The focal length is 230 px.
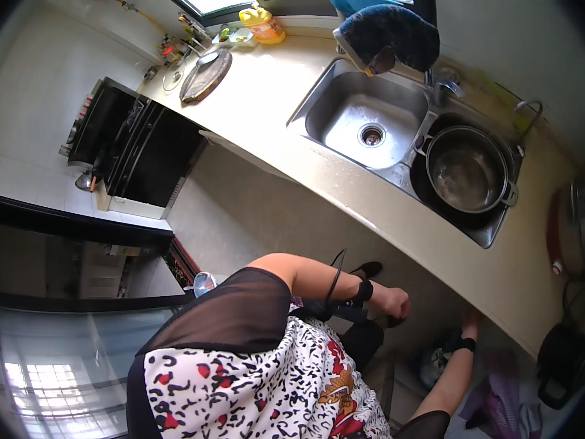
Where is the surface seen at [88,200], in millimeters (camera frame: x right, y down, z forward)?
(-1890, -172, 1446)

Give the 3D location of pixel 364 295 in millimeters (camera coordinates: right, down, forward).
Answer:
(145, 154, 420)

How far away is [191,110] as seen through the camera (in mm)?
1022

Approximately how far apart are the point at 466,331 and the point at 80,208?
2642 mm

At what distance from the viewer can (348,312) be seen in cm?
41.3

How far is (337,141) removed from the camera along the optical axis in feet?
2.742

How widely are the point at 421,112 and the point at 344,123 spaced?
315 mm

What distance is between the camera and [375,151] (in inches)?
30.37

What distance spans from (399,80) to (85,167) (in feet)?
9.442

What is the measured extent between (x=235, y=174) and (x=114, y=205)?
118.7cm

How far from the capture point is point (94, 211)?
1402 millimetres

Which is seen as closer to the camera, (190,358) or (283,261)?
(190,358)

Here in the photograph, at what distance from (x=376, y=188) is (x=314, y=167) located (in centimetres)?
18.8

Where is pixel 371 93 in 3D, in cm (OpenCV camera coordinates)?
(30.8, -48.5, 73.2)

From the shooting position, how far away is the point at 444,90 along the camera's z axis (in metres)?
0.452

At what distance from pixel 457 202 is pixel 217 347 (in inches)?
27.66

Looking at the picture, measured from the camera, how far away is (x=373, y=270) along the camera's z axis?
1.237 metres

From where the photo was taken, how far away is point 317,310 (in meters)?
0.494

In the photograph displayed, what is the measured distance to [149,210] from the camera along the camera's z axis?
1977 mm

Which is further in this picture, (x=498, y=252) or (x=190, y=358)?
(x=498, y=252)
